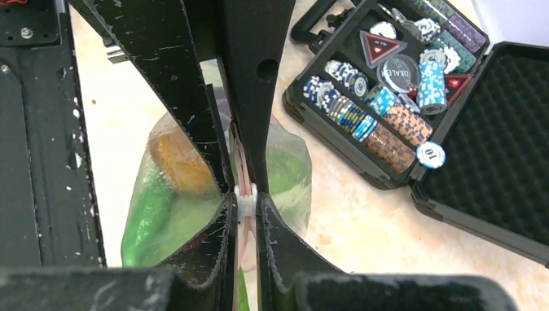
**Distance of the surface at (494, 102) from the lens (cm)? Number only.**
54.9

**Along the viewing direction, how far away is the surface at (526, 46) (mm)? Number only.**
574

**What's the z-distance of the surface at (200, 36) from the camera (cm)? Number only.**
10.4

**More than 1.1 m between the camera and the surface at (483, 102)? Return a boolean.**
false

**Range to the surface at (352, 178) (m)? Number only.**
0.522

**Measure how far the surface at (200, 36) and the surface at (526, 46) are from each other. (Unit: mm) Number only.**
648

